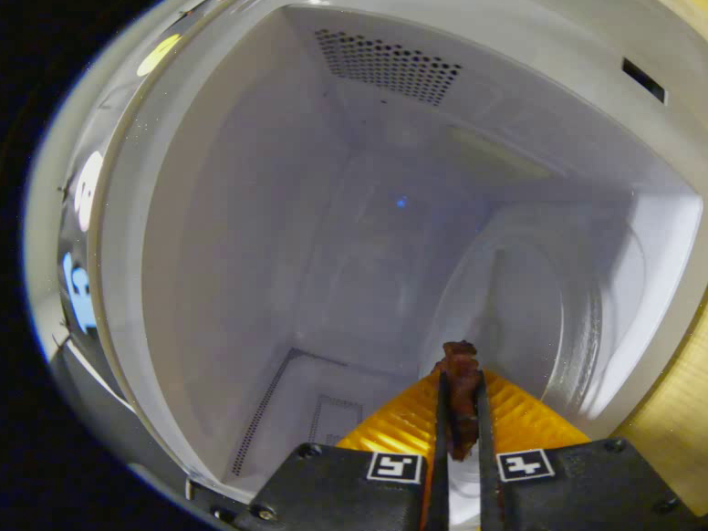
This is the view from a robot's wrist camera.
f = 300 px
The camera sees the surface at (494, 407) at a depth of 9cm.
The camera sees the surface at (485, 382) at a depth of 11cm.
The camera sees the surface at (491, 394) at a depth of 10cm.
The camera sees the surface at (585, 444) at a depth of 5cm.
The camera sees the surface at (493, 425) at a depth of 8cm.
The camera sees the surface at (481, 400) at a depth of 10cm.
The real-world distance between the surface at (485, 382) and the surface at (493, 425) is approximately 4cm.
